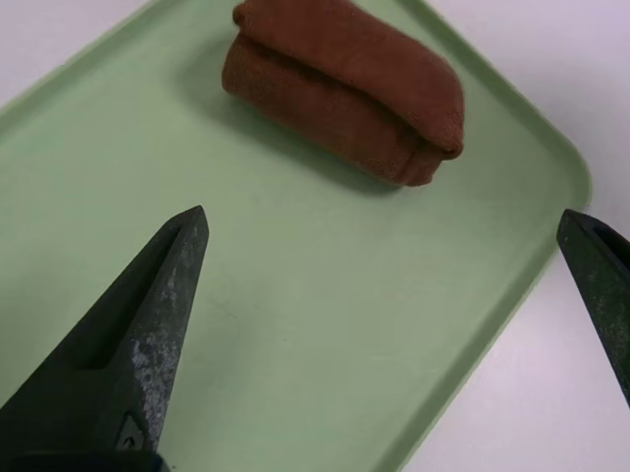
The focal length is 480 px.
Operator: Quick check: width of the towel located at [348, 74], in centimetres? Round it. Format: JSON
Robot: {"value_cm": 7}
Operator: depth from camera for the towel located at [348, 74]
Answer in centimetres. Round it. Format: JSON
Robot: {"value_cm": 21}
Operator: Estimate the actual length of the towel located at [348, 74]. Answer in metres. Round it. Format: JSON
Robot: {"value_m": 0.12}
